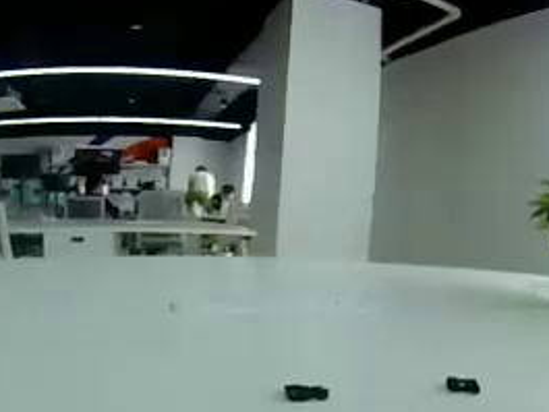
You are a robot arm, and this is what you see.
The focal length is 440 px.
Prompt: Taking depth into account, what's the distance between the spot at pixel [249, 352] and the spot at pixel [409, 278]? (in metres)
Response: 0.65

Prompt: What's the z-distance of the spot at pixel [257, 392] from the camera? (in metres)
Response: 0.30

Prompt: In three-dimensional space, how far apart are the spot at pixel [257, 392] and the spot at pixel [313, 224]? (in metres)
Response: 2.55

